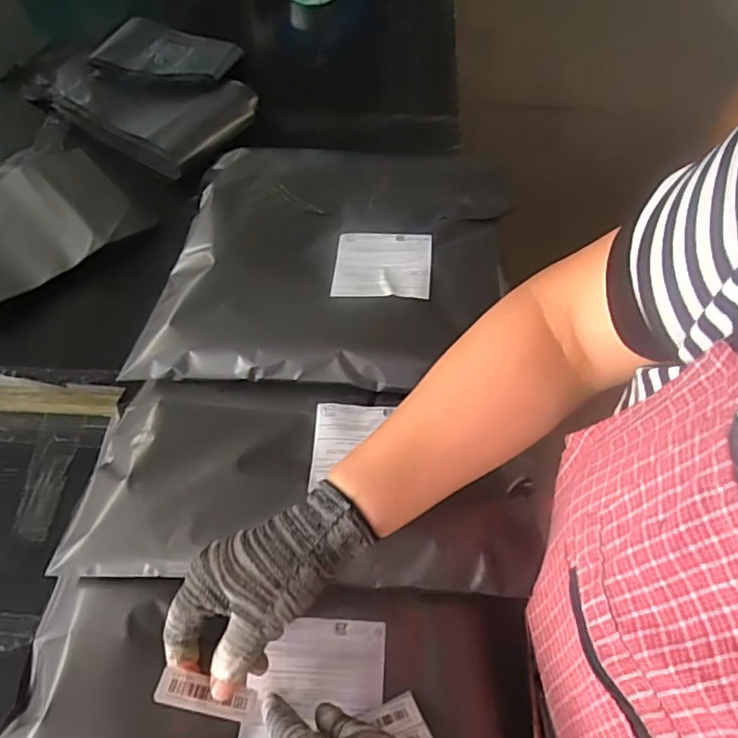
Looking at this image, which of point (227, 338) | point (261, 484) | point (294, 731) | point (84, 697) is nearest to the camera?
point (294, 731)

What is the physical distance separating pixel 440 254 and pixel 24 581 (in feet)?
1.699

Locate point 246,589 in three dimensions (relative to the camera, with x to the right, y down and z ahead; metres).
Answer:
(-0.076, 0.138, 0.363)

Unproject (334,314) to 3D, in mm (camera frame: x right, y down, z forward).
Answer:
(-34, -54, 577)

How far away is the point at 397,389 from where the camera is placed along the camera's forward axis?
21.99 inches

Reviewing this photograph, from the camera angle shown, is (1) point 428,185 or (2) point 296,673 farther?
(1) point 428,185

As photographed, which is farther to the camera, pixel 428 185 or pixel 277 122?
pixel 277 122

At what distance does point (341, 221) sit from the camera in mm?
673

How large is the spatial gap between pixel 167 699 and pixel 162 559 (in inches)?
4.44

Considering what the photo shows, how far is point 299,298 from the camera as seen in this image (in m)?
0.584

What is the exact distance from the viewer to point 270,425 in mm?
537

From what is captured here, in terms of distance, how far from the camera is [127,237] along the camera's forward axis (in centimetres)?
75.9

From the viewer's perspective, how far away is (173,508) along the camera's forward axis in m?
0.474

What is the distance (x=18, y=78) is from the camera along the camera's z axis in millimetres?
974

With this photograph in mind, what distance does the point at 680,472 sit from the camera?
257mm

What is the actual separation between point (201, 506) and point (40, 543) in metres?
0.212

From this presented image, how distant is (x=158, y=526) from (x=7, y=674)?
0.198 meters

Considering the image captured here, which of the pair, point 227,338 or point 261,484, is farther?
point 227,338

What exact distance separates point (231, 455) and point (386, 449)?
190 millimetres

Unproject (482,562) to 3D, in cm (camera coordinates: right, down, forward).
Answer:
(8.8, 15.1, 45.5)

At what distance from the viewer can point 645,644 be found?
259 mm

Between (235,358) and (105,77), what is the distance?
0.625m

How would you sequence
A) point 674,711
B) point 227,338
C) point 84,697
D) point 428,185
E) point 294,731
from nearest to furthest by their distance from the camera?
point 674,711, point 294,731, point 84,697, point 227,338, point 428,185
